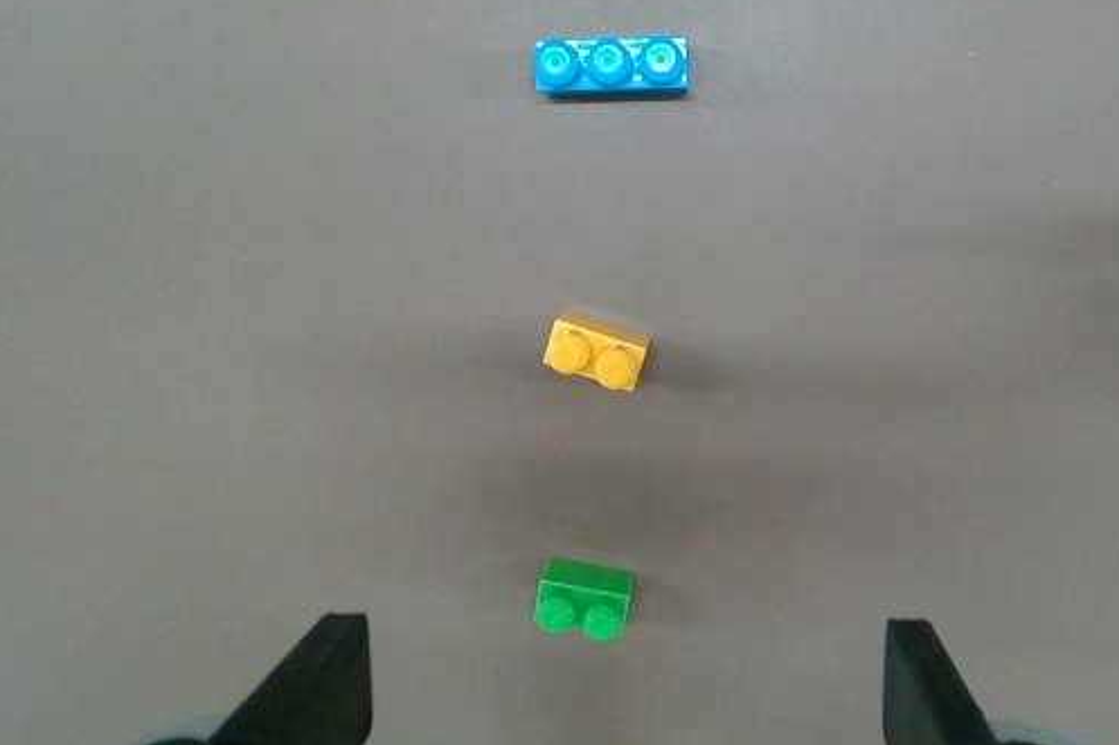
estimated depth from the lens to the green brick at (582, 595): 60 cm
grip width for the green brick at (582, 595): 4 cm
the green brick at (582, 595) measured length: 6 cm
